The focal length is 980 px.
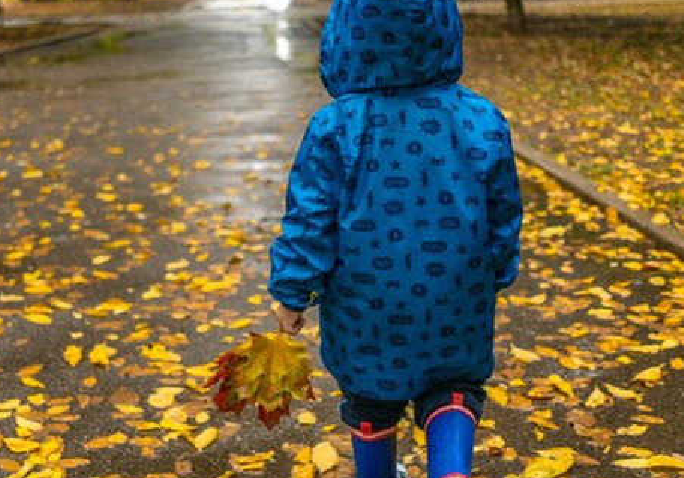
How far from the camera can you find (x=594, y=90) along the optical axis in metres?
12.6

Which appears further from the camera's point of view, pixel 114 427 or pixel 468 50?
pixel 468 50

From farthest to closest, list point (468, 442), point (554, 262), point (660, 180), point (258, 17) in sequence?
point (258, 17), point (660, 180), point (554, 262), point (468, 442)

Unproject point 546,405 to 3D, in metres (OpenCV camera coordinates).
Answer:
(0.85, 0.69, 4.12)

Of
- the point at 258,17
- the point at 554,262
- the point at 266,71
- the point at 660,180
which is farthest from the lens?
the point at 258,17

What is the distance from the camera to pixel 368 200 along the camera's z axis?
8.69 feet

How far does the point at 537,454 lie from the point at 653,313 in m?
1.72

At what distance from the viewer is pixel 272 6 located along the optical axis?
1478 inches

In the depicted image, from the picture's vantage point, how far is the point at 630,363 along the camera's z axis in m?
4.51

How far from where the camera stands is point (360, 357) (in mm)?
2750

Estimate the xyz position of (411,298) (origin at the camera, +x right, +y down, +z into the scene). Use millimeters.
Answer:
(188, 163, 2670)

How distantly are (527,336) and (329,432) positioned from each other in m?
1.40

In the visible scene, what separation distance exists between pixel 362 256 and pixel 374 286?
9 centimetres

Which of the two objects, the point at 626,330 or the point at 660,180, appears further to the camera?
the point at 660,180

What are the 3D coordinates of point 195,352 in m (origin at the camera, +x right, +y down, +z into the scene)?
(-0.71, 0.55, 4.70)

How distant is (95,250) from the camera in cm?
633

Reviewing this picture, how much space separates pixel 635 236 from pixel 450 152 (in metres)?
4.16

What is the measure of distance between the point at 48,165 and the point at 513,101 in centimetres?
584

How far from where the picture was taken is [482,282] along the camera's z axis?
274 cm

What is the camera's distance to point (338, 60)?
270 cm

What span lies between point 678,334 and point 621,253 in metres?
1.38

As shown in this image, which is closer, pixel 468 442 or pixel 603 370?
pixel 468 442

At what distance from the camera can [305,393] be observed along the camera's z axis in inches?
122
